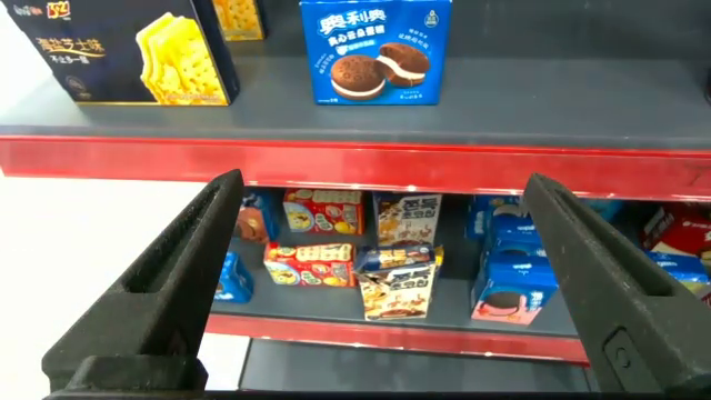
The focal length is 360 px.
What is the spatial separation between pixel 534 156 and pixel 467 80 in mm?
97

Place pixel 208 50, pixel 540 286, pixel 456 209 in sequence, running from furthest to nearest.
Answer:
pixel 456 209, pixel 540 286, pixel 208 50

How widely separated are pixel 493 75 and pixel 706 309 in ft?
0.95

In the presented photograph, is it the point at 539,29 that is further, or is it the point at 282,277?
the point at 282,277

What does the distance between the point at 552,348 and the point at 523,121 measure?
435mm

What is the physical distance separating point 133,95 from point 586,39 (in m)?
0.43

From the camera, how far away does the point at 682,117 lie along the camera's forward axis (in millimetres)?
274

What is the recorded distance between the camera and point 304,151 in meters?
0.28

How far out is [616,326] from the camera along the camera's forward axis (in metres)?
0.08

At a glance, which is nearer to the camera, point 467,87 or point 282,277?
point 467,87

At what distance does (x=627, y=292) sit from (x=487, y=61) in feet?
1.01

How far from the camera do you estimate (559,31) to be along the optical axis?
1.197 ft

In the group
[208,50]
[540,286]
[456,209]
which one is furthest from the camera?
[456,209]

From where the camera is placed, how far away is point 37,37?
289 millimetres

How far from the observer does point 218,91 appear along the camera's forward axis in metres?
0.30

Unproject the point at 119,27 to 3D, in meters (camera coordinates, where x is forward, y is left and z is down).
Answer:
(0.272, 0.174, -0.136)

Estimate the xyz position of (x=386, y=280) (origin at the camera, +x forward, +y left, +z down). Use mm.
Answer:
(499, -48, 100)

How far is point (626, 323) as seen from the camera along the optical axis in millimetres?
78

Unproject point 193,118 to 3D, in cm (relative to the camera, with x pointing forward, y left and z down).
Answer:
(30.7, 13.2, -7.6)

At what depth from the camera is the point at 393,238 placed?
620mm

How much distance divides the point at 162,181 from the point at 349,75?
186 millimetres

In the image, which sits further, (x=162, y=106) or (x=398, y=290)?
(x=398, y=290)

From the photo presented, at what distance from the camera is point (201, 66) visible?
0.29 meters
